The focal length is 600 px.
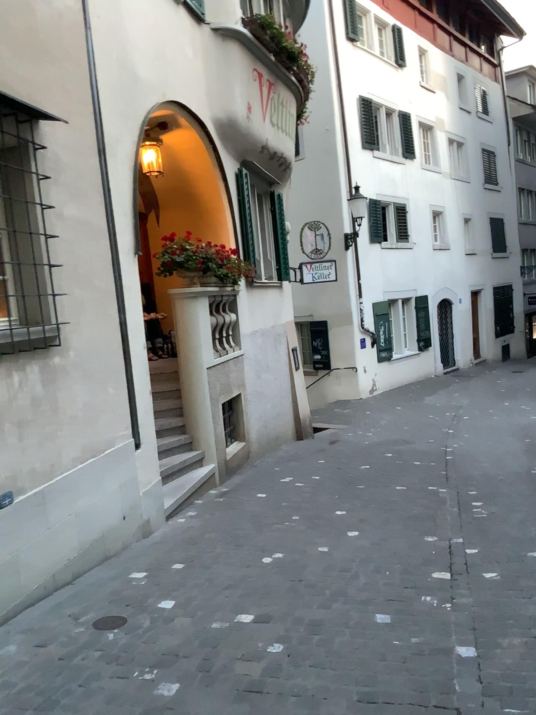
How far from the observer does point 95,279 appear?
14.7 feet

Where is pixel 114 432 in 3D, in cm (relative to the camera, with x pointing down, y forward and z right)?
(65, 462, -118)

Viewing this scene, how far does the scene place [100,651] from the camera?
2906 millimetres

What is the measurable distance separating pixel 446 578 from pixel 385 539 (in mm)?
861

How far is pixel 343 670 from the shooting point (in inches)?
105

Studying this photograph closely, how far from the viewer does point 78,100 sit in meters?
4.29

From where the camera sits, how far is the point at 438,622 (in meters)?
3.11

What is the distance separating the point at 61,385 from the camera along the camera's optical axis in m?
3.91

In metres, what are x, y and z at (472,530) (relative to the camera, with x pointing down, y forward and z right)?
(1.42, 4.66, 1.61)

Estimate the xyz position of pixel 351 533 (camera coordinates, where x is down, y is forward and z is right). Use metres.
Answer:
(1.45, 4.71, 0.67)

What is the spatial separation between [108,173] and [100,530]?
9.02 ft

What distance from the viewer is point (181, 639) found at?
2.99m

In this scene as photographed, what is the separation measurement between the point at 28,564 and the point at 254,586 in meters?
1.34

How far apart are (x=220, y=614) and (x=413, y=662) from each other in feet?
3.52

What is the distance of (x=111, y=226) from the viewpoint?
4.79 metres

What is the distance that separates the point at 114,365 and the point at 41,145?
1.70 m

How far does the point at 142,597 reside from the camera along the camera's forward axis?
3533mm

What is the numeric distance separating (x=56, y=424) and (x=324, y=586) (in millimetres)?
1971
